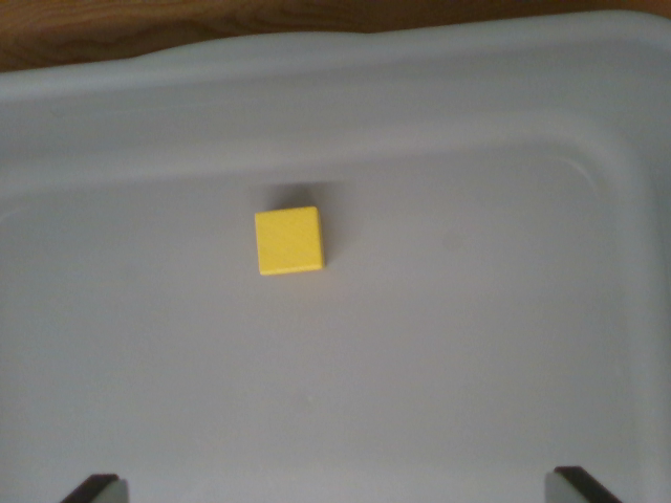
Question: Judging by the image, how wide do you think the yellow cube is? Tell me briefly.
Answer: Maybe 4.3 centimetres.

